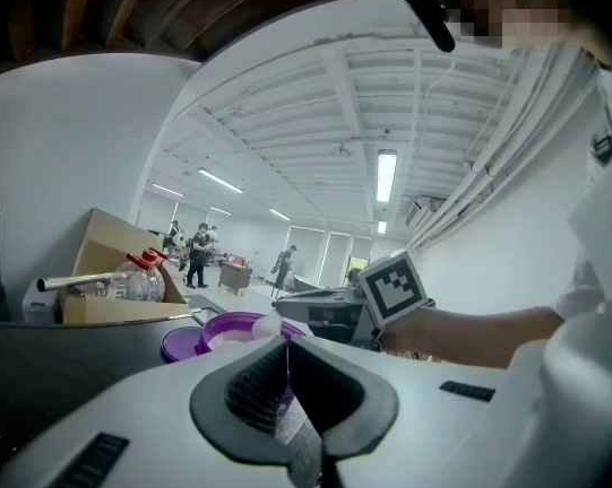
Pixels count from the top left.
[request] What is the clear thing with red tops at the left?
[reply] Clear plastic bottles
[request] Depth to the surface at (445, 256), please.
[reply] about 2.88m
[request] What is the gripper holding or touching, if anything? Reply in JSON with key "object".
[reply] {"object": "unclear; possibly something pale and shiny between the jaws"}
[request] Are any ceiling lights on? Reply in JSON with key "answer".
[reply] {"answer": "yes"}
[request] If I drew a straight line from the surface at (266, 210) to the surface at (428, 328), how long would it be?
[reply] about 4.77m
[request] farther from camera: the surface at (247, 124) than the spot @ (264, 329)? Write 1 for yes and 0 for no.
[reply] 1
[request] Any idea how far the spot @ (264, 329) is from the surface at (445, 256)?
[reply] about 3.82m
